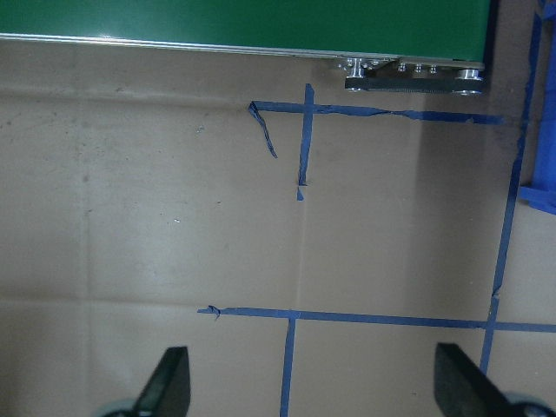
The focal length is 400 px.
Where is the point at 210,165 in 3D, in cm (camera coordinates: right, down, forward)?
(-7.8, -4.8, 45.5)

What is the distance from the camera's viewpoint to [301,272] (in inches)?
18.72

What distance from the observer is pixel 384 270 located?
475mm

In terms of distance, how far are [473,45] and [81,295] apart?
0.496 m

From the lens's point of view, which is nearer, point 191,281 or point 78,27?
point 78,27

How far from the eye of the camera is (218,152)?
0.453m

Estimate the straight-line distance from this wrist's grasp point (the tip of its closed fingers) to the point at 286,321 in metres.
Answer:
0.335

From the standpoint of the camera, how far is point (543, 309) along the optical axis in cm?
48.3

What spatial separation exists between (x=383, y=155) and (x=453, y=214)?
0.352 feet

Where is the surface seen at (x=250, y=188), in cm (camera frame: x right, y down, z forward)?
(-3.3, -2.3, 45.9)

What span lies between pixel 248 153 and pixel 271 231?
93 mm

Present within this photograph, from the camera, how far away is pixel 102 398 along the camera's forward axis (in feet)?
1.651

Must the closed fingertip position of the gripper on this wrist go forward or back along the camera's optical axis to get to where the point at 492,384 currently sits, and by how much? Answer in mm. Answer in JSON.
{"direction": "back", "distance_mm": 45}

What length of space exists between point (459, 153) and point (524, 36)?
14.0cm

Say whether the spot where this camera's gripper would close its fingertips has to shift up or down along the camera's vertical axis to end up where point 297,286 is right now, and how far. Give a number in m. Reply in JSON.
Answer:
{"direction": "down", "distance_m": 0.034}

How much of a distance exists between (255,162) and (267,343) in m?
0.220

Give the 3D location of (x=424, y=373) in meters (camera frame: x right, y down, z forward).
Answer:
(0.178, 0.204, 0.497)

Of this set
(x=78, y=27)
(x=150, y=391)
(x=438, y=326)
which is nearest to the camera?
(x=150, y=391)

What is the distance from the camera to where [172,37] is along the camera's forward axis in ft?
1.197

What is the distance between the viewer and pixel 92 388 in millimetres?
501

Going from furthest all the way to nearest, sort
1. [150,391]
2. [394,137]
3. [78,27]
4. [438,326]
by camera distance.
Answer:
[438,326], [394,137], [78,27], [150,391]

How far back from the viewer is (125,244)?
47.0 centimetres

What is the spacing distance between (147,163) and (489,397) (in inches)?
16.32

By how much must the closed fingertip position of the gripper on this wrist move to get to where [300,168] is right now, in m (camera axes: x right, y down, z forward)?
(0.011, -0.103, 0.295)

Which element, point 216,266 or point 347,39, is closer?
point 347,39

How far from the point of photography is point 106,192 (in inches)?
18.11
